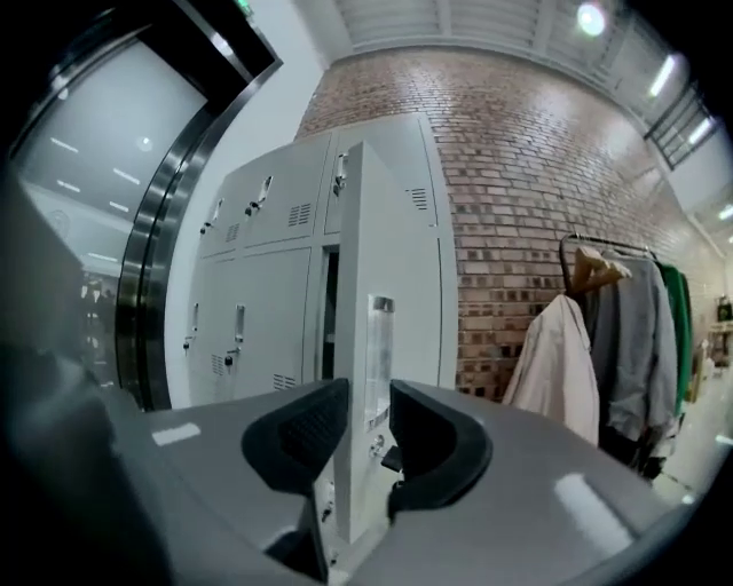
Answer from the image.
- Pick the nearer of the spot at <249, 354> and the spot at <469, 254>.
- the spot at <249, 354>
- Can you measure the spot at <249, 354> to the spot at <417, 167>?
- 659 millimeters
- Am I right that the spot at <417, 167> is closer to the camera than the spot at <515, 210>, or not?
- yes
- How far off is the spot at <257, 282> from whoever took this picture?
- 428 millimeters
- For this image, is the spot at <488, 345> less than 500 millimeters away from the camera?
- no
